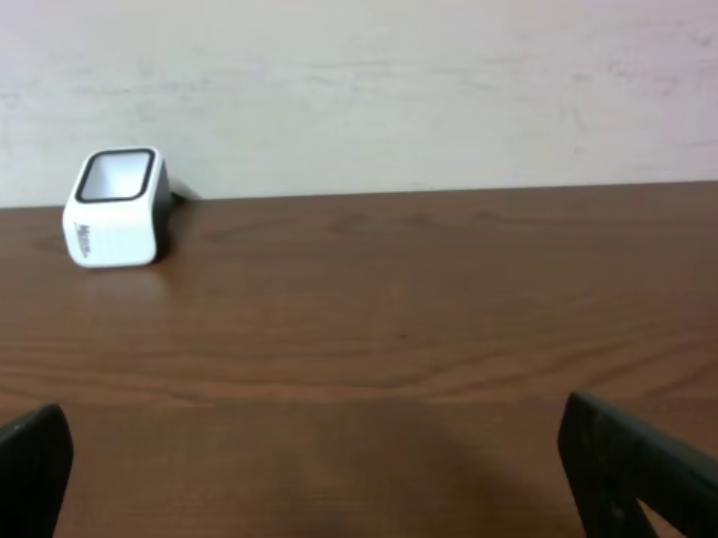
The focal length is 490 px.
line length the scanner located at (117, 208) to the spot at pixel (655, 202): 585 millimeters.
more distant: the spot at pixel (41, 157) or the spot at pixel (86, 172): The spot at pixel (41, 157).
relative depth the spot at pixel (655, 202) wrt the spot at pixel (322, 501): 329 millimeters.
